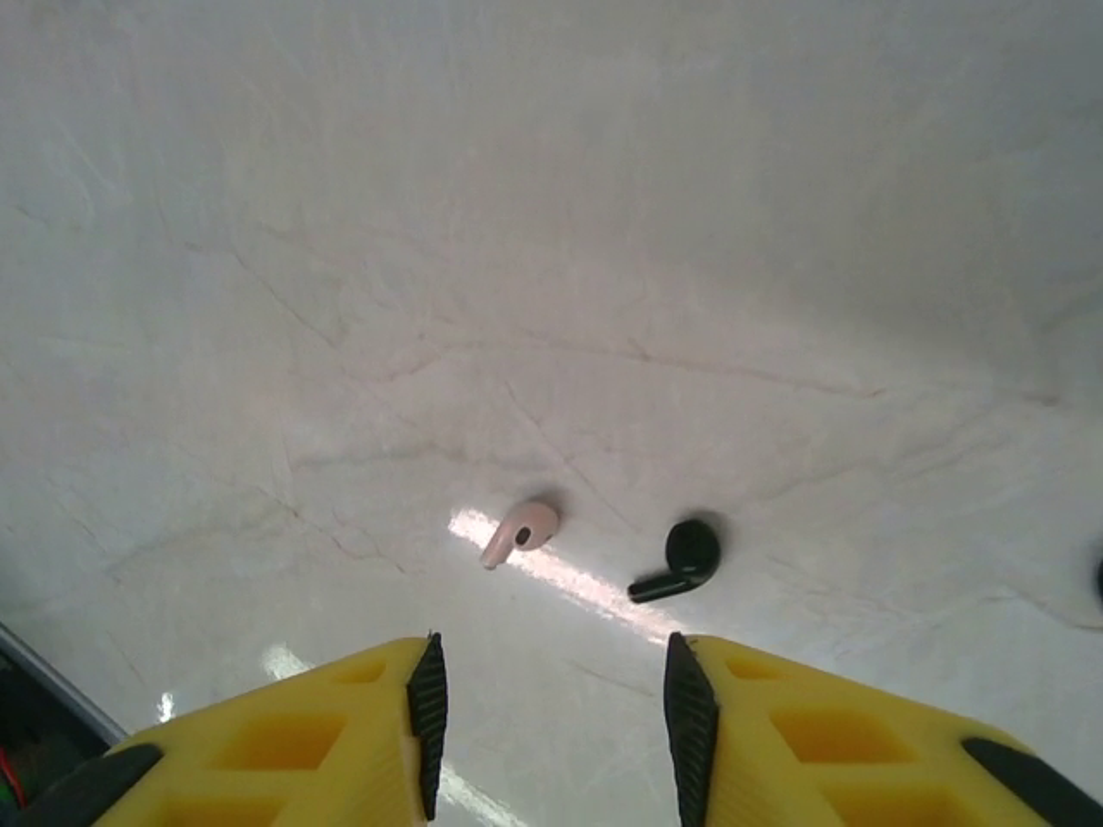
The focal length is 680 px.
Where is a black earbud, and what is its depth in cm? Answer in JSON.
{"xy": [681, 559], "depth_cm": 18.4}
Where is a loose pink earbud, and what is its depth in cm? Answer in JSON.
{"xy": [521, 533], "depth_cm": 20.2}
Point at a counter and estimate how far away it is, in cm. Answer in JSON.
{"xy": [552, 207], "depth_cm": 19.9}
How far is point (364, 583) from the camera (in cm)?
24.4
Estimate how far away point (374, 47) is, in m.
0.220
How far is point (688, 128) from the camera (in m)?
0.181
